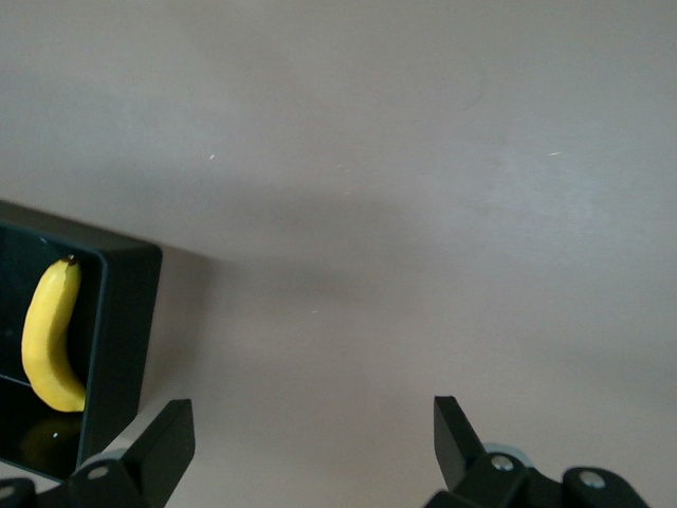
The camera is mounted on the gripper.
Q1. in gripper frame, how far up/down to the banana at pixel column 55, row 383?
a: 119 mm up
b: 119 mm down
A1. b: 119 mm down

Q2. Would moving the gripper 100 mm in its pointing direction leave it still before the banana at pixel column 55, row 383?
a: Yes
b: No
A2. a: Yes

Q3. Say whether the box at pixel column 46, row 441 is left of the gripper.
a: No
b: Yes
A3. b: Yes

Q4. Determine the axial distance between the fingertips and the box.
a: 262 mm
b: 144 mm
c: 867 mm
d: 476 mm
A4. a: 262 mm

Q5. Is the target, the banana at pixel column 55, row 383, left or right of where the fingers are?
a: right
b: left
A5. b: left

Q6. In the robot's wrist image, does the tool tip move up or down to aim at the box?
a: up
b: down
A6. b: down

